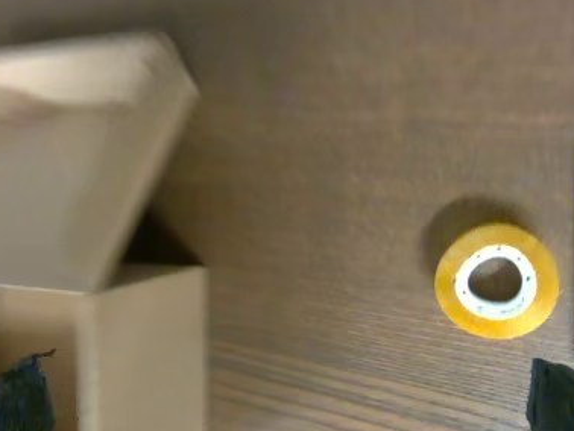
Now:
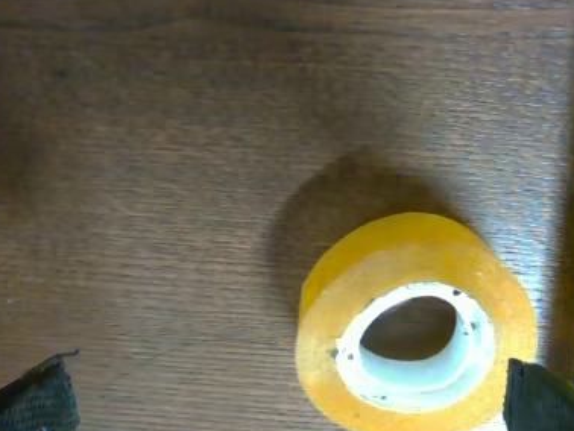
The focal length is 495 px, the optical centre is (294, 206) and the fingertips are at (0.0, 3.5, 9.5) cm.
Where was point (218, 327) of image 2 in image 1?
[395, 279]
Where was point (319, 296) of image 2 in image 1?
[445, 254]
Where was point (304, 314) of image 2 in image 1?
[439, 262]
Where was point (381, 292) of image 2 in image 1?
[477, 251]
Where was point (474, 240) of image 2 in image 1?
[527, 233]
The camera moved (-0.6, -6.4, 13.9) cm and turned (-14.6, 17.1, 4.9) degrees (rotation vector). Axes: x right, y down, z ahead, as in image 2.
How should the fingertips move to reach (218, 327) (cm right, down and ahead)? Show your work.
Match in image 1: (395, 279)
Lens distortion: small
With the camera's turn undone = (395, 279) rotated by (14.6, -17.1, -4.9) degrees = (245, 149)
Disparity in y = 149 - 327 = -178 px
Pixels from centre = 149 - 206 = -57 px
Depth = (focal length · move down - pixels from centre · move ahead) / disparity = (495 · (-6.4) - (-57) · 13.9) / (-178) = (-3168 - (-792.3)) / (-178) = -2375.7 / (-178) = 13.3 cm
Right of the camera = (x - centre x) · depth / focal length = (218 - 294) · 13.3 / 495 = -2.0 cm
Down from the camera = (y - centre y) · depth / focal length = (327 - 206) · 13.3 / 495 = 3.3 cm
From the fingertips = (right, down, depth) - fingertips = (-2.0, 3.3, 13.3) - (0.0, 3.5, 9.5) = (-2.0, -0.2, 3.8) cm
Would closing now pinch that exact spot? no
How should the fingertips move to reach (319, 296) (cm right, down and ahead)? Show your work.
Match in image 1: (445, 254)
Lens distortion: small
With the camera's turn undone = (445, 254) rotated by (14.6, -17.1, -4.9) degrees = (291, 120)
Disparity in y = 120 - 296 = -176 px
Pixels from centre = 120 - 206 = -86 px
Depth = (focal length · move down - pixels from centre · move ahead) / disparity = (495 · (-6.4) - (-86) · 13.9) / (-176) = (-3168 - (-1195.4)) / (-176) = -1972.6 / (-176) = 11.2 cm
Right of the camera = (x - centre x) · depth / focal length = (319 - 294) · 11.2 / 495 = 0.6 cm
Down from the camera = (y - centre y) · depth / focal length = (296 - 206) · 11.2 / 495 = 2.0 cm
From the fingertips = (right, down, depth) - fingertips = (0.6, 2.0, 11.2) - (0.0, 3.5, 9.5) = (0.6, -1.5, 1.7) cm
Would closing now pinch that exact spot? no
